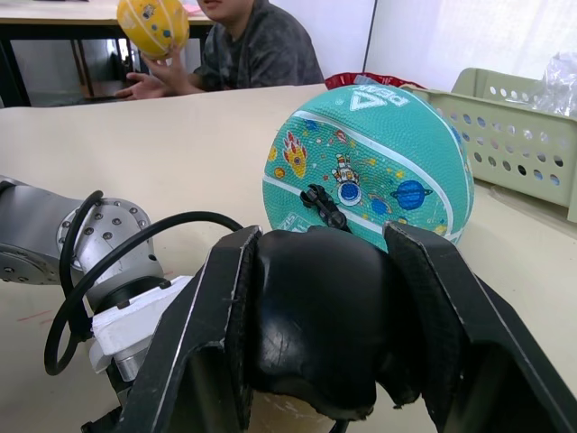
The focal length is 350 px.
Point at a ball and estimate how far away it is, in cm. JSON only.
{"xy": [389, 160], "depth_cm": 23.6}
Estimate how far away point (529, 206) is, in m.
0.47
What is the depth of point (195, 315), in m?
0.06
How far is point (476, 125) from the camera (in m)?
0.47
